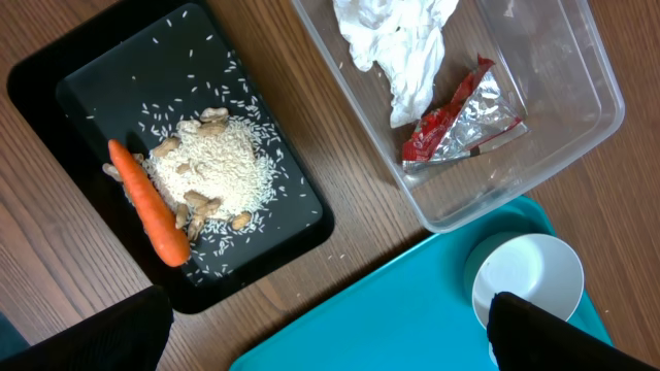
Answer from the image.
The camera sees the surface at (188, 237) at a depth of 34.5 centimeters.
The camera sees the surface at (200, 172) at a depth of 33.0 centimeters.
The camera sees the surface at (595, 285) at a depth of 40.2 centimeters.
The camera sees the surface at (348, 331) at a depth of 38.7 centimeters.
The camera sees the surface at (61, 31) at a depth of 30.3 centimeters.
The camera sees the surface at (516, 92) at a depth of 34.6 centimeters.
